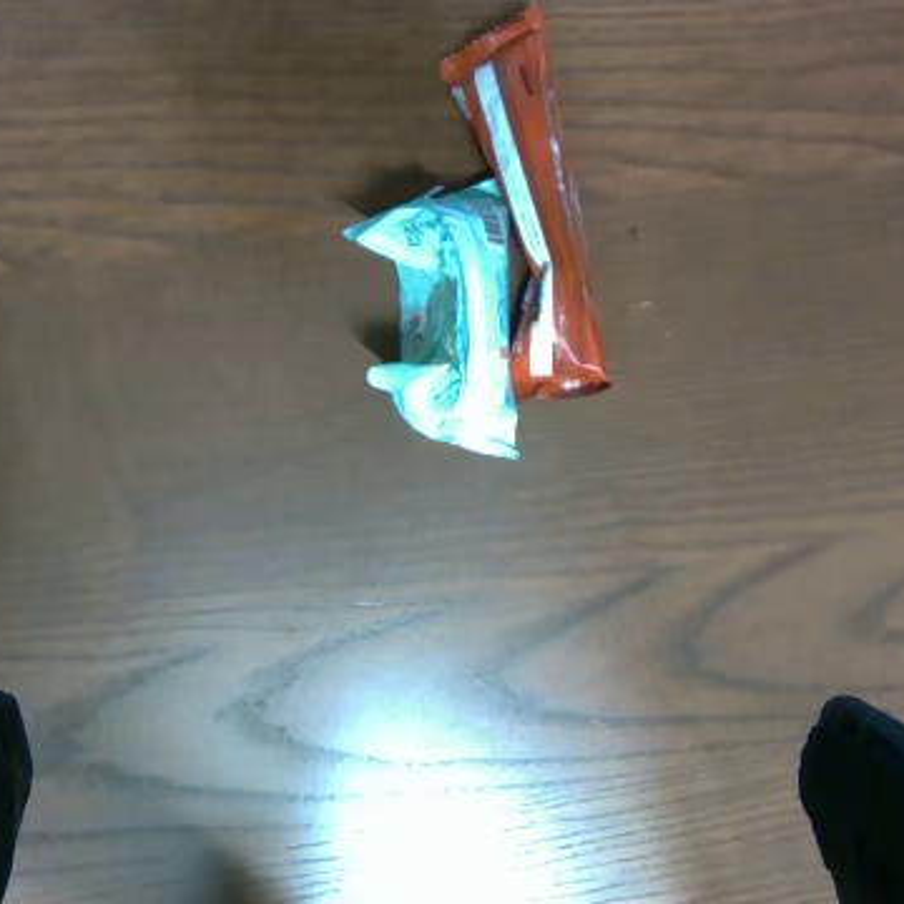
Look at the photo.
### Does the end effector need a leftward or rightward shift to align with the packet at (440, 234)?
right

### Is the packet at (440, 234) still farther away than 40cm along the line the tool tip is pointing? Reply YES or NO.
NO

